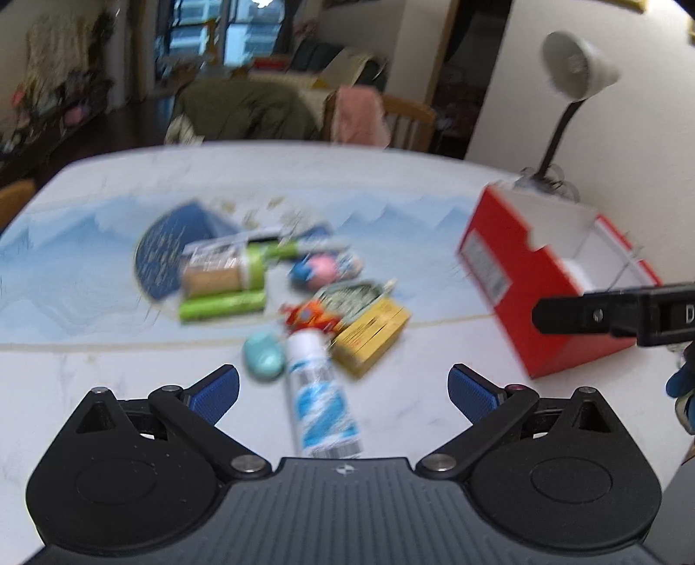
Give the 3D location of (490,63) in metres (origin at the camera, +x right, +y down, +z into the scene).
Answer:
(1.907, -2.949, 3.162)

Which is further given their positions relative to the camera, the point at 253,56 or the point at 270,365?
the point at 253,56

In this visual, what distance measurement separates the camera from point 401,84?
1.845m

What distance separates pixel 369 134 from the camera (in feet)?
3.752

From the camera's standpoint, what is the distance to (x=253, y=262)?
28.8 centimetres

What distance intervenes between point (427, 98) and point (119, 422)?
243.2 cm

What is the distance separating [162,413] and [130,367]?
0.682 feet

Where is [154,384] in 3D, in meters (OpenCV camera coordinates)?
(-0.155, 0.077, 0.226)

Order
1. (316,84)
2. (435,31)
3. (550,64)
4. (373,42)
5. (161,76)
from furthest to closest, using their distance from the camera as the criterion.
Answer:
(161,76) → (316,84) → (373,42) → (435,31) → (550,64)

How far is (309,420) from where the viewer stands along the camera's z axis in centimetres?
21.3

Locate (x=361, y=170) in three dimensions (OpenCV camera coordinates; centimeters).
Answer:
(3.1, -21.9, 56.8)

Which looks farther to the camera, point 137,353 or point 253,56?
point 253,56

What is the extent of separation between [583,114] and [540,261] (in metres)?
0.812

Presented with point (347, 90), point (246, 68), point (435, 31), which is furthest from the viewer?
point (246, 68)

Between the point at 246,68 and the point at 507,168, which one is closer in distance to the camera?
the point at 507,168

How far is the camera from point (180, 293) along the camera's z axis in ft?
0.983

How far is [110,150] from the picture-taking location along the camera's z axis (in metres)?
2.170

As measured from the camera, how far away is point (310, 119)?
1118mm

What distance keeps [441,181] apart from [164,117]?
3.511 m

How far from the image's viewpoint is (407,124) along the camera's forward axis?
117.6 centimetres

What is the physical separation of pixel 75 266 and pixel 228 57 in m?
4.869

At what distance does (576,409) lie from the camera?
0.231 ft

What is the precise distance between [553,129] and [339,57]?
6.081ft
